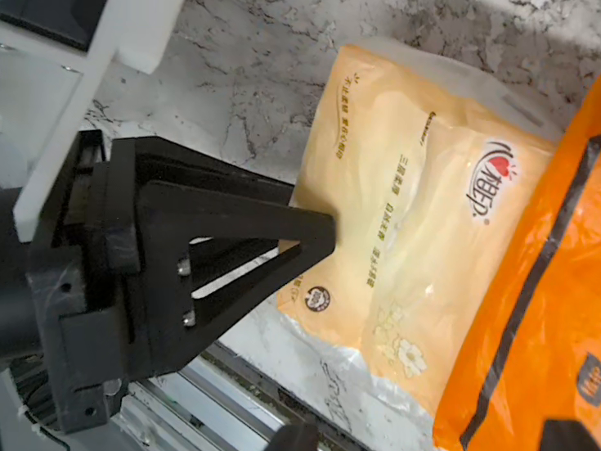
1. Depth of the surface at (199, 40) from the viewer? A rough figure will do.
I'd say 32 cm.
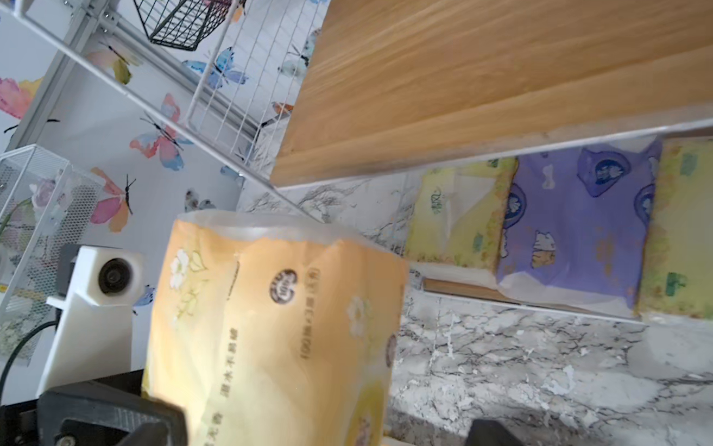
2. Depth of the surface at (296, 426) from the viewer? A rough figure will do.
I'd say 10 cm.
